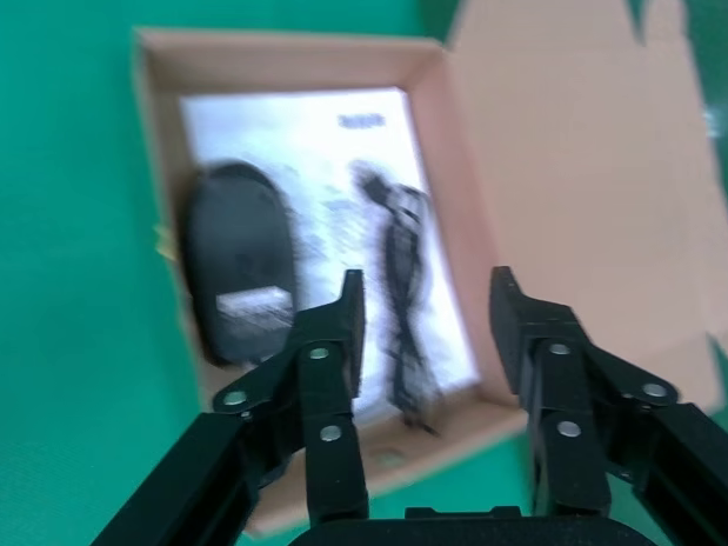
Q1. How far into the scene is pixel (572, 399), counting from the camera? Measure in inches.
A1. 4.0

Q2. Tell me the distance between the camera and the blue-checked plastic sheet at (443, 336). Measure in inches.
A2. not in frame

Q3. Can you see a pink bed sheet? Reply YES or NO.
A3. NO

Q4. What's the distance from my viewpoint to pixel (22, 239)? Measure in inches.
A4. 10.6

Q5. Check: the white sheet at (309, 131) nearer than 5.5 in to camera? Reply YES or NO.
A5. NO

